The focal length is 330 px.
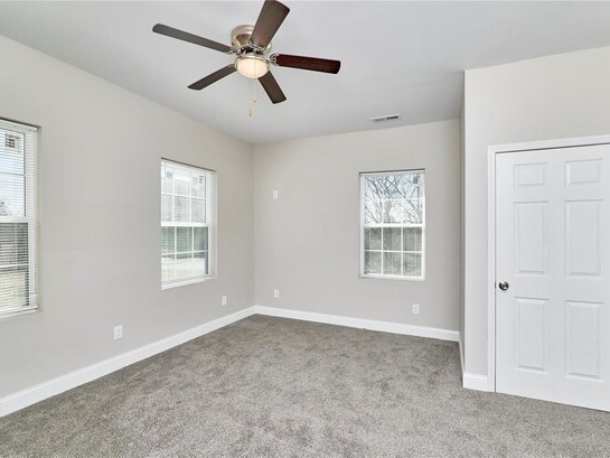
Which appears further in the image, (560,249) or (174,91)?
(174,91)

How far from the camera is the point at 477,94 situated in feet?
8.77

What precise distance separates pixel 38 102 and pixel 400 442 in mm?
3581

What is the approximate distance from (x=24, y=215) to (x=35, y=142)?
576 millimetres

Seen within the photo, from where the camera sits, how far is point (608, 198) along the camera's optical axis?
2302mm

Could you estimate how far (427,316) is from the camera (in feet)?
13.3

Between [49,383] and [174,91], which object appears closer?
[49,383]

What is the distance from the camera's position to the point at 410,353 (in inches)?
138

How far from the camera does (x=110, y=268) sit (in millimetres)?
3126

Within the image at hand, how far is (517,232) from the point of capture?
2569 millimetres

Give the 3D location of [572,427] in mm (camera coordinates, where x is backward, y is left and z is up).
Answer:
(-2133, -1811, -1339)

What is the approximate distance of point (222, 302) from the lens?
452 centimetres

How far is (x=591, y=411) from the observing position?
7.58ft

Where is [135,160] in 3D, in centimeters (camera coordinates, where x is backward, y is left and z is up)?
(-338, 170, 69)

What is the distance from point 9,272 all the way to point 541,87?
14.1 feet

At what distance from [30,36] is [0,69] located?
319 millimetres

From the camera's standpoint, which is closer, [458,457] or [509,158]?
[458,457]

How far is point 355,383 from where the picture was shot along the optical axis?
9.29 feet

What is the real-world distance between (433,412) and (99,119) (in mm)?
3711

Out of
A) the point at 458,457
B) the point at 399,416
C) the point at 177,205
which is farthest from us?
the point at 177,205

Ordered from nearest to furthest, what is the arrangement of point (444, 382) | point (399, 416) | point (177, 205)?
point (399, 416), point (444, 382), point (177, 205)

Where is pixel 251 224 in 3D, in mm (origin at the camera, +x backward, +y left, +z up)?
(-5132, 827, 70)

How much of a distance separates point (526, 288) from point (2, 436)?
3825 mm
